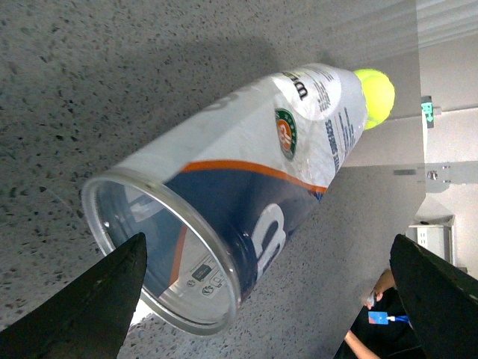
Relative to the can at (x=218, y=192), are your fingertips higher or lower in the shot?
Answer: Lower.
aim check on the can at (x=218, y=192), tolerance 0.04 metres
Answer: Yes.
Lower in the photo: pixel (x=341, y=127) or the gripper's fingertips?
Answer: The gripper's fingertips.
